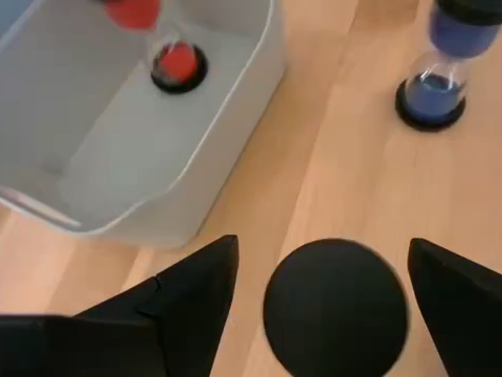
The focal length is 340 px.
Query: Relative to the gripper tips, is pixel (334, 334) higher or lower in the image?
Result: In the image, pixel (334, 334) appears lower than the gripper tips.
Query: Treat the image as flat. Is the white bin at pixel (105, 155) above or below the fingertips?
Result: The white bin at pixel (105, 155) appears above the fingertips in the image.
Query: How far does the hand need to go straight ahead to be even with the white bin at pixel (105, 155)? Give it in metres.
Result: About 0.156 m along the axis.
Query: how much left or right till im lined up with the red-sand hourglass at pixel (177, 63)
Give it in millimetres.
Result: Roughly 97 mm to the left for the red-sand hourglass at pixel (177, 63).
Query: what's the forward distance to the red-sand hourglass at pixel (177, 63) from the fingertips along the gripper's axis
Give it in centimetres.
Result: About 17.7 cm.
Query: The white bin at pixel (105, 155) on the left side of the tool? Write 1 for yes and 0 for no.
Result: 1
